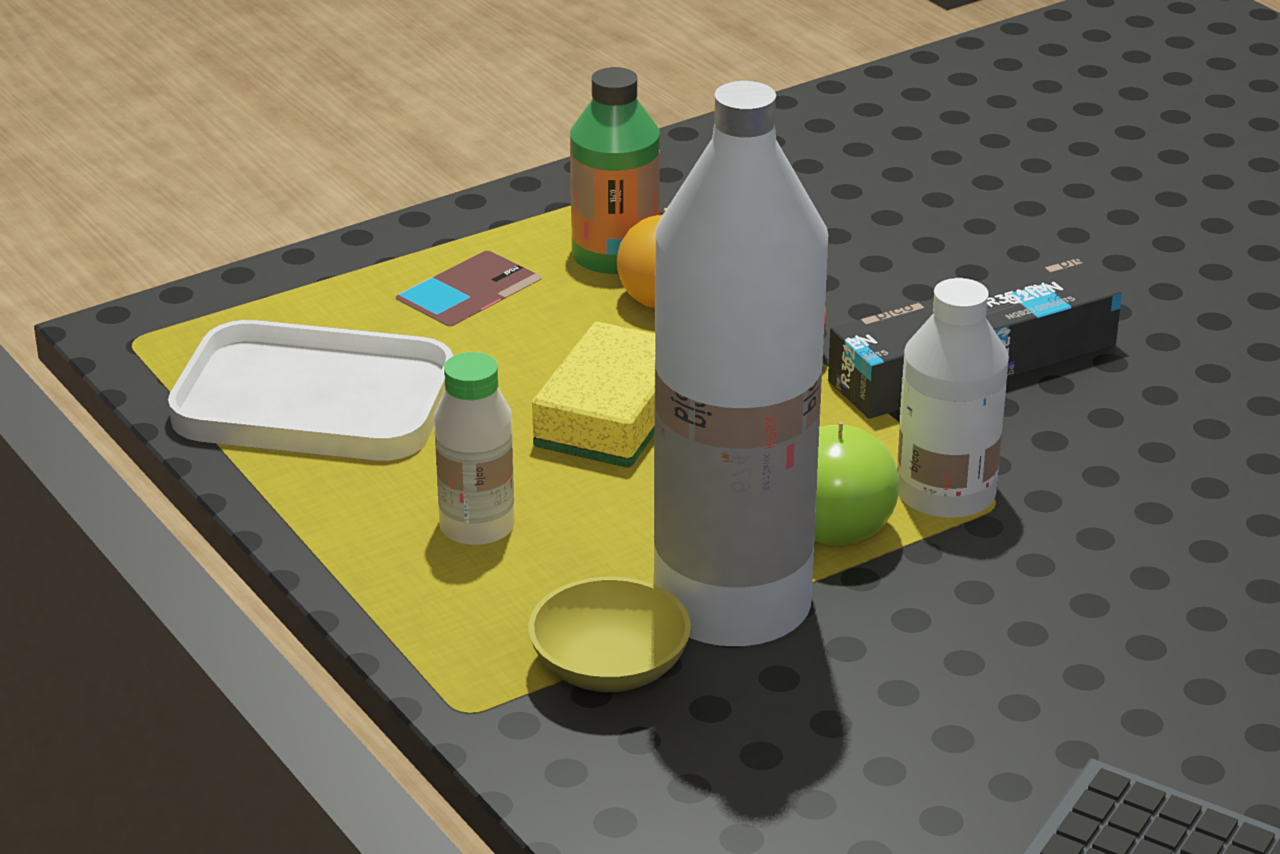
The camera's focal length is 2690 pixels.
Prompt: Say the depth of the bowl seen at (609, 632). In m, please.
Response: The distance between the camera and the bowl seen at (609, 632) comes out to 1.46 m.

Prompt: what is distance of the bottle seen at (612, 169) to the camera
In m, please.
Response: Measured from the camera, the bottle seen at (612, 169) is 1.75 m away.

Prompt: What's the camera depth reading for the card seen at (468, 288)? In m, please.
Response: The camera sees the card seen at (468, 288) at a depth of 1.77 m.

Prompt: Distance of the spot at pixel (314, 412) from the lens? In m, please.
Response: The camera depth at the spot at pixel (314, 412) is 1.65 m.

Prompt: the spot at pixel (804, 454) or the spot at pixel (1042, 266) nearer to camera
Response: Between the spot at pixel (804, 454) and the spot at pixel (1042, 266), the one that comes first in depth is the spot at pixel (804, 454).

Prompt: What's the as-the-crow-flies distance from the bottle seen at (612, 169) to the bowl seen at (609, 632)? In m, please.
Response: distance from the bottle seen at (612, 169) to the bowl seen at (609, 632) is roughly 0.40 m

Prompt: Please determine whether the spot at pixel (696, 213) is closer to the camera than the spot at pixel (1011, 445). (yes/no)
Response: yes

